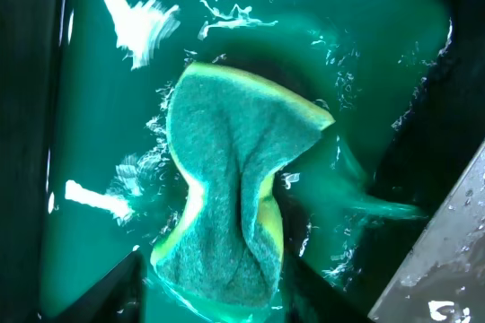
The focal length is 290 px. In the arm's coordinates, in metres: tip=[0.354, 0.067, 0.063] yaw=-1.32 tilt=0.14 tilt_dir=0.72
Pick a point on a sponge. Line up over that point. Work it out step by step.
Sponge: at (242, 125)
Going straight down, the gripper lands at: (217, 210)
Error right in the picture ~ 0.009 m
Error up in the picture ~ 0.040 m
Picture right, in the arm's axes = (cos(yaw), sin(yaw)) = (cos(-1.32), sin(-1.32)) = (0.248, -0.969)
Picture up, in the arm's axes = (-sin(yaw), cos(yaw)) = (0.969, 0.248)
Move = error right * picture right + error up * picture up = 0.009 * (0.248, -0.969) + 0.040 * (0.969, 0.248) = (0.041, 0.001) m
New position = tip + move = (0.354, 0.067) + (0.041, 0.001) = (0.395, 0.068) m
Length of the move = sqrt(0.041**2 + 0.001**2) = 0.041 m
Lined up before the move (within 0.02 m)? 0.041 >= 0.02, so no
